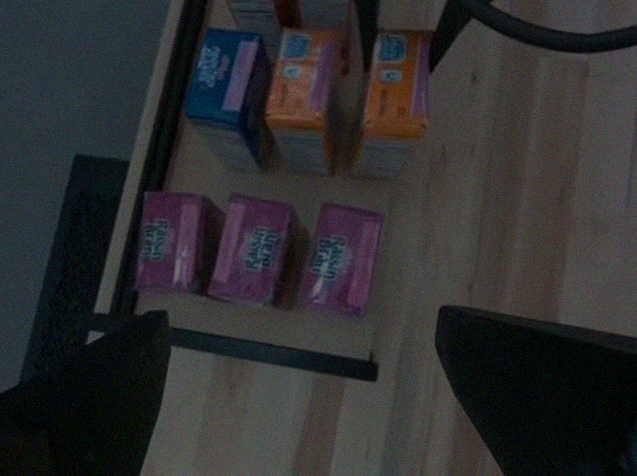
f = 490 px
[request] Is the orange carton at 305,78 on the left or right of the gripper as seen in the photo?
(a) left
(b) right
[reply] b
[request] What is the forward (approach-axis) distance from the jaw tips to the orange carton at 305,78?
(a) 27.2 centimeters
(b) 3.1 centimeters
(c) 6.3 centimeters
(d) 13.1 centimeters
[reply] a
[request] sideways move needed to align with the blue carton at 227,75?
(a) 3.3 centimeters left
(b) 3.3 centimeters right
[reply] a
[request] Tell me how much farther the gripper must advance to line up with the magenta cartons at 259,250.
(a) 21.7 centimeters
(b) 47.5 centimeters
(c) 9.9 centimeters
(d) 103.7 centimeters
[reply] a
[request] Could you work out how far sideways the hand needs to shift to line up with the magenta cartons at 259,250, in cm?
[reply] 0.8 centimeters left
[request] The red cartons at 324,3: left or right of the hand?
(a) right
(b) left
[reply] a
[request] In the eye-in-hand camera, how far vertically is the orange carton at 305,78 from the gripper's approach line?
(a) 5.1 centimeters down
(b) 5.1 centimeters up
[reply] b
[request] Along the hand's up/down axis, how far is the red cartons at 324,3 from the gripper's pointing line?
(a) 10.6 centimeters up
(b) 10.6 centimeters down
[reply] a
